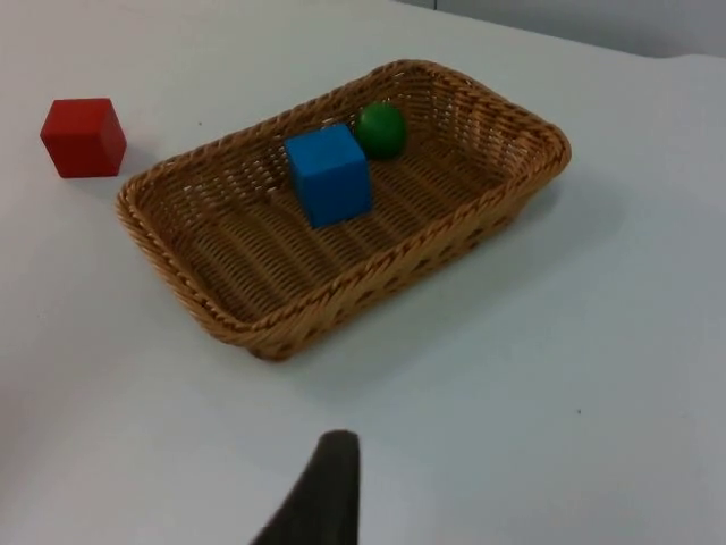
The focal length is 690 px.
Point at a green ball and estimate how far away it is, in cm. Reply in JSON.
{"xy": [381, 124], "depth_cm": 55.3}
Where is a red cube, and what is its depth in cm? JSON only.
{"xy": [82, 133], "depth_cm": 55.7}
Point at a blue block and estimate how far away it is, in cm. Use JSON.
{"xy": [329, 165], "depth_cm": 49.1}
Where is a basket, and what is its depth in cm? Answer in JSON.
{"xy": [216, 218], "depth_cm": 53.1}
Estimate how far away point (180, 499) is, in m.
0.395
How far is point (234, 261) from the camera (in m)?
0.503
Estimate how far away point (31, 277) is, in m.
0.509
